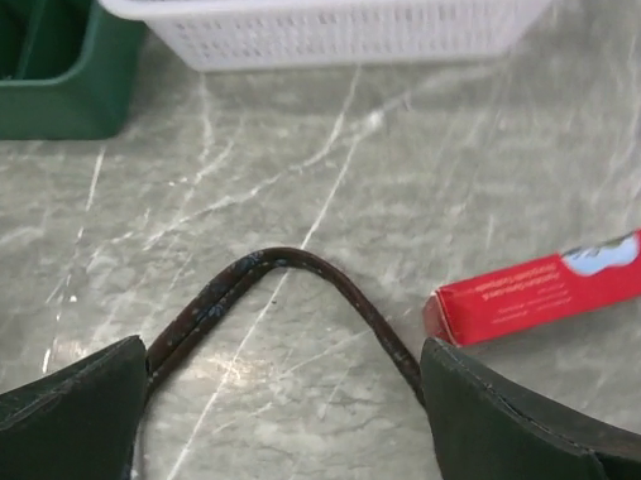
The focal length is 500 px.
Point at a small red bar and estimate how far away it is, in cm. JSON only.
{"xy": [559, 286], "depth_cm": 30.6}
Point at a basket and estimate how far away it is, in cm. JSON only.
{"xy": [221, 29], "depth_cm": 36.7}
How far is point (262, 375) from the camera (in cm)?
35.8
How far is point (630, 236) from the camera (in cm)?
31.2
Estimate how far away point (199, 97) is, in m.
0.436
